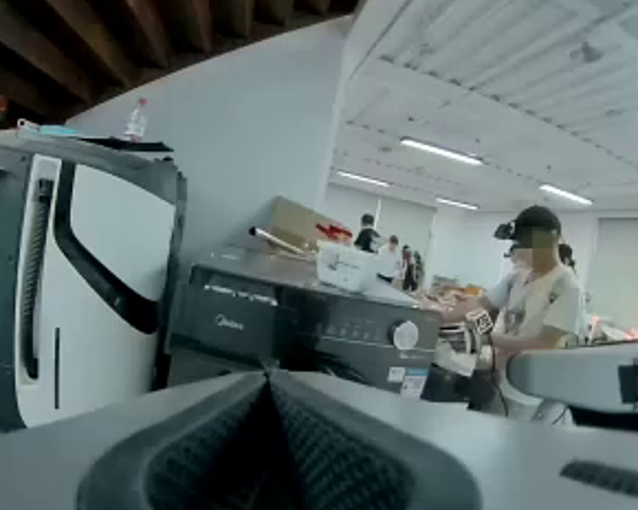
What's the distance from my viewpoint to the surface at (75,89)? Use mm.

1377 mm

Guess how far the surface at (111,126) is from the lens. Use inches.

65.0 in

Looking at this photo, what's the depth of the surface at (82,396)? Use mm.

709 mm

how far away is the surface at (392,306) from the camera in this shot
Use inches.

29.1 in

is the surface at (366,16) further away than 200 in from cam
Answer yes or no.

No

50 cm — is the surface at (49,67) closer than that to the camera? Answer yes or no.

No

